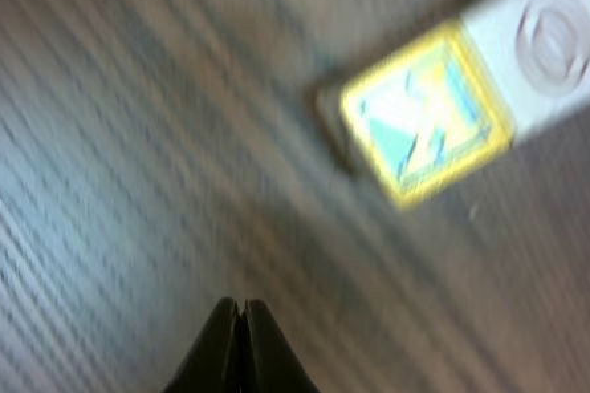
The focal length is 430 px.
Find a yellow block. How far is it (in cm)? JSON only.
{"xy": [423, 110], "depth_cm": 9.4}
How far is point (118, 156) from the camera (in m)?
0.127
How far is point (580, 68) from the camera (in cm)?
9.1
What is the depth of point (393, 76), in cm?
9.4
